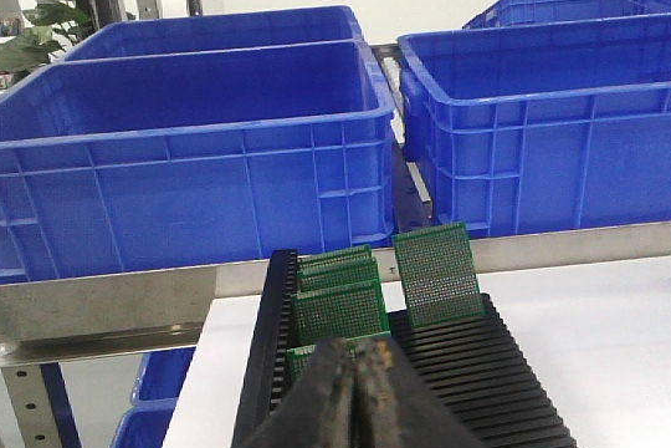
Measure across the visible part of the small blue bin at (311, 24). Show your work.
Actual size ~ 41.8 cm
Opposite edges: (81, 42), (357, 21)
Apparent size = sqrt((357 - 81)**2 + (42 - 21)**2) = 277 px
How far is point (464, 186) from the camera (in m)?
0.604
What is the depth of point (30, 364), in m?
0.644
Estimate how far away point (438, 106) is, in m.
0.581
